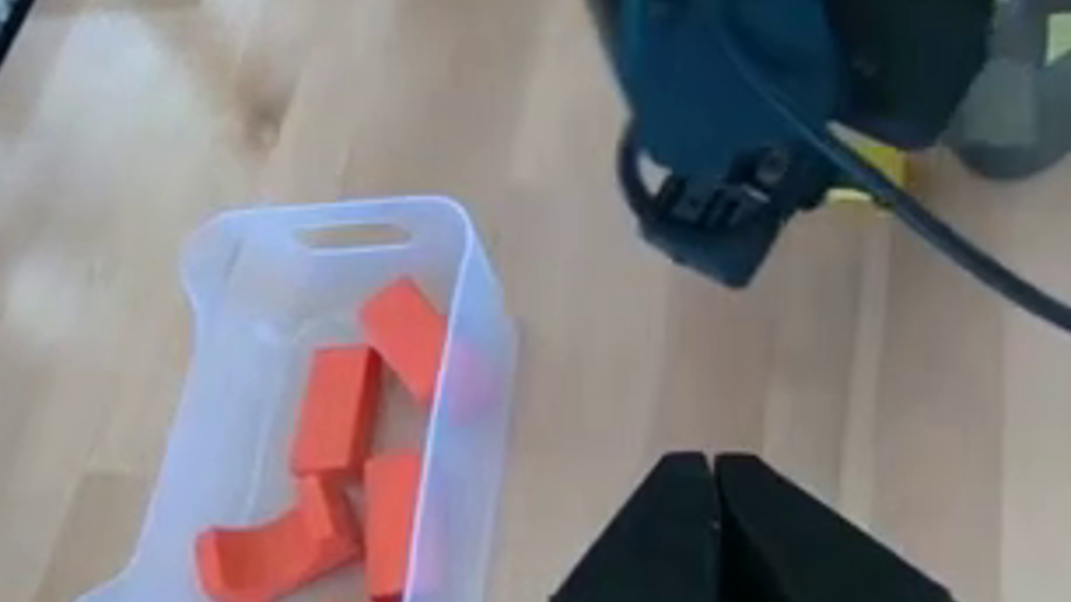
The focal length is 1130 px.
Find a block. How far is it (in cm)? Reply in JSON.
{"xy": [348, 369], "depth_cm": 51.5}
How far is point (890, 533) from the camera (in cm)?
43.3
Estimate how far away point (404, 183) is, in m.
0.584
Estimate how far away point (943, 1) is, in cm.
36.5
